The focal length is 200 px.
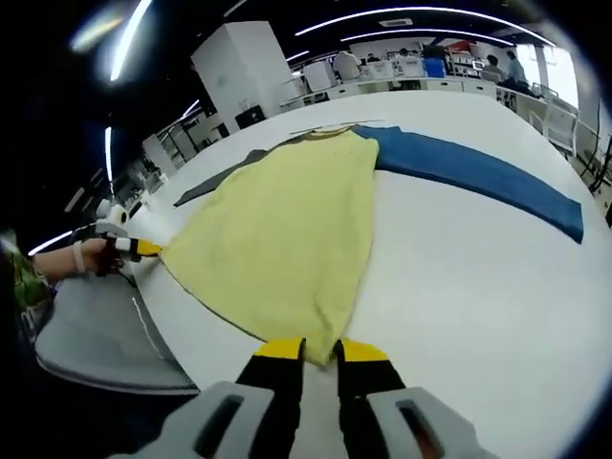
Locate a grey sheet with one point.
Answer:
[96,335]

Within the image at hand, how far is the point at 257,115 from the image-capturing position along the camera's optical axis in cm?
228.5

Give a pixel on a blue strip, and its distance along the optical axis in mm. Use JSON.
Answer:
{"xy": [478, 173], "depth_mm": 171}

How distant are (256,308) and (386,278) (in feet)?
0.338

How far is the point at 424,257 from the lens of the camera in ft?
0.443

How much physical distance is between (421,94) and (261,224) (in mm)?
836

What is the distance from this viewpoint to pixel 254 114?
2.250 meters

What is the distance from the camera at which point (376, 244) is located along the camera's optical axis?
0.523 feet

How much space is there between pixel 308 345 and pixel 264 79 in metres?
3.224

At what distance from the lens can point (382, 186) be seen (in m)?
0.211

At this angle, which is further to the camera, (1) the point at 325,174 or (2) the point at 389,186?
(1) the point at 325,174

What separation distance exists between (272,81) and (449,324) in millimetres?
3327

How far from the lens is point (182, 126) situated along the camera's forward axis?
4071 millimetres

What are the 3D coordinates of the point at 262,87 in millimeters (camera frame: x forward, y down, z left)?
(2125, -2190, 778)

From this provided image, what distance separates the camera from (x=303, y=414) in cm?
8.7

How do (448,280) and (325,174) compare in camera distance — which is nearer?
(448,280)

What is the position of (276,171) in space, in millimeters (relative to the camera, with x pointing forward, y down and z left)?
(322, -122, 70)

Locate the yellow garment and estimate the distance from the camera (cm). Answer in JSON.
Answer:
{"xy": [287, 240], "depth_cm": 19.7}

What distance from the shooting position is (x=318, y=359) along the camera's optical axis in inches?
4.18

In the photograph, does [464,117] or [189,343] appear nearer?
[189,343]
